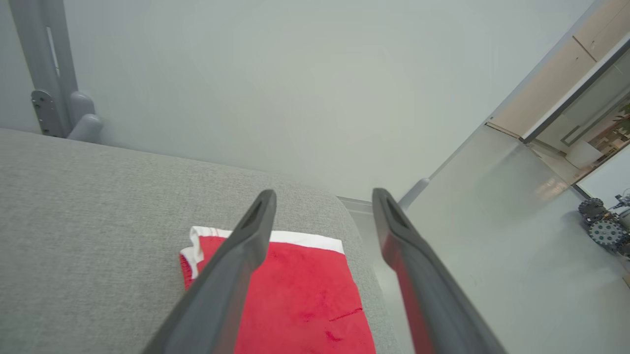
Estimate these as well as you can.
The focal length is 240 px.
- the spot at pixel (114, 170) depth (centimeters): 22.1
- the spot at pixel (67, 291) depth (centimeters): 15.4
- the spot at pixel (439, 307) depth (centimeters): 6.3
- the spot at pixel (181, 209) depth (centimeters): 23.5
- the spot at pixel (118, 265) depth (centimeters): 18.0
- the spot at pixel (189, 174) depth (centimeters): 26.4
